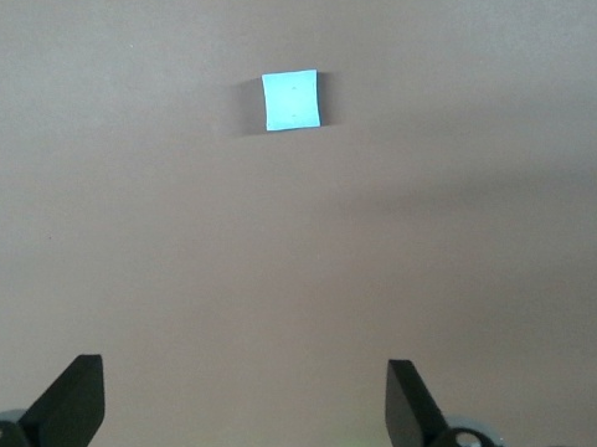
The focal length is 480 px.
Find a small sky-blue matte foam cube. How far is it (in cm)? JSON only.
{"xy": [289, 91], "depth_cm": 52.6}
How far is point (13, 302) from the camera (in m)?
0.650
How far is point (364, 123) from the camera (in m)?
0.587
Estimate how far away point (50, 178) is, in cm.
61.0
